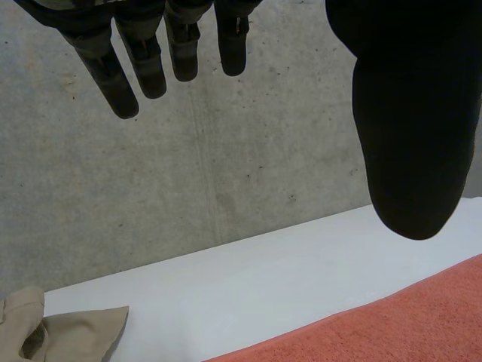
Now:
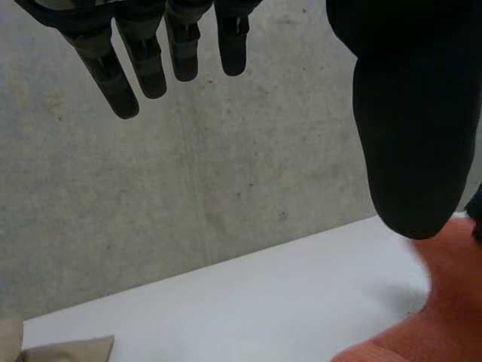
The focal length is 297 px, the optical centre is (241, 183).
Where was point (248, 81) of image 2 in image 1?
[260, 62]
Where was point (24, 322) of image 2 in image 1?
[45, 293]
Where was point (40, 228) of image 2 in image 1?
[55, 205]
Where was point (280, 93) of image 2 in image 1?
[292, 74]
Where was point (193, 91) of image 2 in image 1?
[205, 73]
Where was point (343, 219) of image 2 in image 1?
[351, 203]
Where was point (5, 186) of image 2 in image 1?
[22, 163]
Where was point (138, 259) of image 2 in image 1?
[150, 237]
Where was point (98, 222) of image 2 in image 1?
[111, 201]
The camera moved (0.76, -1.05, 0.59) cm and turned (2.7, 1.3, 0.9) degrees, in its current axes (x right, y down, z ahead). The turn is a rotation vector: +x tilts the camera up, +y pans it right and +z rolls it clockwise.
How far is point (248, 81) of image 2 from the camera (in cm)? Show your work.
Match in image 1: (260, 62)
Lens distortion: small
With the camera's turn undone = (260, 62) rotated by (-2.7, -1.3, -0.9) degrees = (251, 78)
Shift in x = 251 - 248 = 3 px, too small to triangulate
Estimated depth: about 72.7 cm
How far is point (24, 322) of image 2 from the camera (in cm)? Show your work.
Match in image 1: (45, 293)
Lens distortion: small
With the camera's turn undone = (45, 293) rotated by (-2.7, -1.3, -0.9) degrees = (33, 314)
Shift in x = 33 - 24 = 9 px, too small to triangulate
Estimated depth: about 56.6 cm
